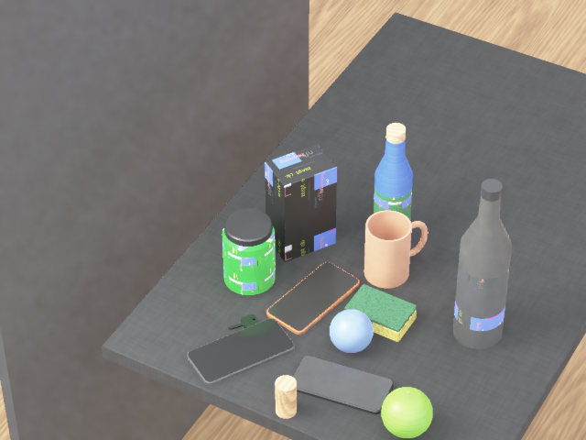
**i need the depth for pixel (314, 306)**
Roughly 274 cm from the viewpoint.

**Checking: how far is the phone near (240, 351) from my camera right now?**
Estimated at 267 cm.

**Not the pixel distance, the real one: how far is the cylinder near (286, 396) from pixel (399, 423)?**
Somewhere around 17 cm.

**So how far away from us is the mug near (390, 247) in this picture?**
Somewhere near 272 cm.

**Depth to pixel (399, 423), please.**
251 cm.

